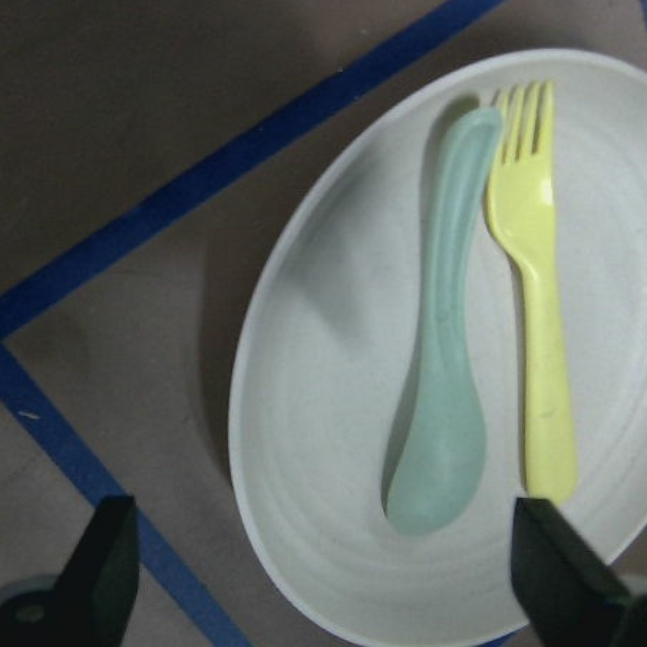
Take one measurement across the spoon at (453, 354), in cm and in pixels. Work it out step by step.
Real span ≈ 15.3 cm
Edge pixels: (428, 530), (490, 107)
Span in the image = √((490 - 428)² + (530 - 107)²) = 428 px
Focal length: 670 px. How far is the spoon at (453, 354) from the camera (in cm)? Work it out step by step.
Distance from the camera = focal length · real span / span in the image = 670 · 15.3 / 428 = 24.0 cm
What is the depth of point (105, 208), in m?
0.20
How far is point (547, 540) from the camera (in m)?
0.12
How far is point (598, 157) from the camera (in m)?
0.24
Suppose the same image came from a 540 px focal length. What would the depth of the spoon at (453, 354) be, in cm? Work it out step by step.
Distance from the camera = focal length · real span / span in the image = 540 · 15.3 / 428 = 19.3 cm
